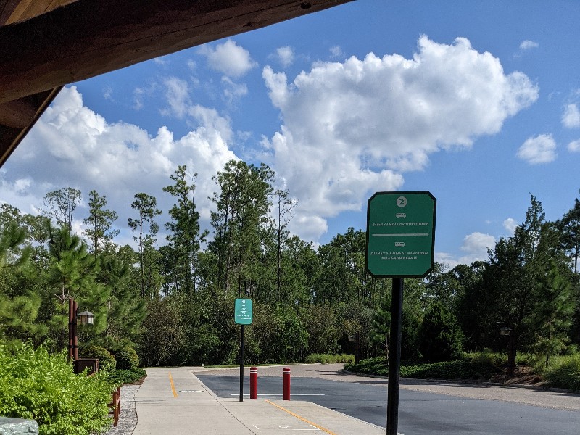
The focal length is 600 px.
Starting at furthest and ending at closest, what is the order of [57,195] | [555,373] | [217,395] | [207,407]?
[57,195]
[555,373]
[217,395]
[207,407]

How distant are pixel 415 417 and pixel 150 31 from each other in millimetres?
11953

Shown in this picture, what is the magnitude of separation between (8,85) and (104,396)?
668 centimetres

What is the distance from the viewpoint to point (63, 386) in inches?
276

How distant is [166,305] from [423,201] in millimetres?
36154

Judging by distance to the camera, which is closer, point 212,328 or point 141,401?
point 141,401

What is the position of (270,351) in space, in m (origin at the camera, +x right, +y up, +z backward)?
(-1.38, -9.33, -41.78)

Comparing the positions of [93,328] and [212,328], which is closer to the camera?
[93,328]

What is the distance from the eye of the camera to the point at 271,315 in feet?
138

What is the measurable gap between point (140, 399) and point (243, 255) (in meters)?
32.5

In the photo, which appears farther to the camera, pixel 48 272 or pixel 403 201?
pixel 48 272

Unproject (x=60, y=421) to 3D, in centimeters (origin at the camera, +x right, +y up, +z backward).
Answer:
(-249, -221, -653)

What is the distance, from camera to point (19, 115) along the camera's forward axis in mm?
3141

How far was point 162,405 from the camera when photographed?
13461 mm

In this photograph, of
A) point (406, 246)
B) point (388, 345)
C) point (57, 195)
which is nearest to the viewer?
point (406, 246)

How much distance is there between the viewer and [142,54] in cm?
225

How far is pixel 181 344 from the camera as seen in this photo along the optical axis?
126ft

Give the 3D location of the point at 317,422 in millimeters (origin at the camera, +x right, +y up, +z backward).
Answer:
(510, -3744, -11008)

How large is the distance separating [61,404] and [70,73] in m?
5.28

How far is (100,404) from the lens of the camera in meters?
8.06

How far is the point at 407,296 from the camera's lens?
1849 inches

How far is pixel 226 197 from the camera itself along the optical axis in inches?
1816

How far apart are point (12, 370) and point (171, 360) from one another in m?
32.9
